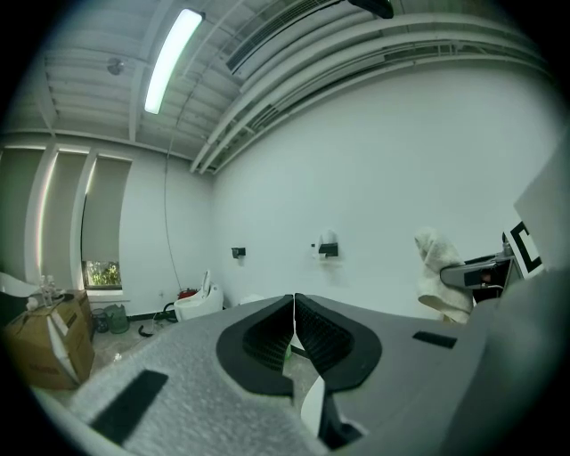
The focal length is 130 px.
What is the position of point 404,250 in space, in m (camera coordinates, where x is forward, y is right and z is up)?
(0.658, 0.700, -0.136)

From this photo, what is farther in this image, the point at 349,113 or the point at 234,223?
the point at 234,223

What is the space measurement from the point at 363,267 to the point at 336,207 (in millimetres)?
457

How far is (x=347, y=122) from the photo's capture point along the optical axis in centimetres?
88.1

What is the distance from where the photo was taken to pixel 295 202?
1164 millimetres

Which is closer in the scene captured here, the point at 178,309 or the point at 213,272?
the point at 178,309

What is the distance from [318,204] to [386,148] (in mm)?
643

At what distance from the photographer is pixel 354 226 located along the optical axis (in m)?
0.860

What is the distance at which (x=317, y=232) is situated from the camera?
1023 mm

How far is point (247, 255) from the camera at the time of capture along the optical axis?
155.3 centimetres

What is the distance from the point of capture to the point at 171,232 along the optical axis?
1765 millimetres

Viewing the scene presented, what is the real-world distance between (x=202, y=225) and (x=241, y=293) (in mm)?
1396

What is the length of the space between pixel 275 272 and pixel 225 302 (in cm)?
133.7

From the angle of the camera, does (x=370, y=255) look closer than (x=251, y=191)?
Yes

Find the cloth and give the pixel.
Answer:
(435, 276)

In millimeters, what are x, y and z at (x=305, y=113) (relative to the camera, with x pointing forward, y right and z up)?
(1132, 178, 1182)

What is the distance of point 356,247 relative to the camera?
84.3 cm

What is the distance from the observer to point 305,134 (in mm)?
1126
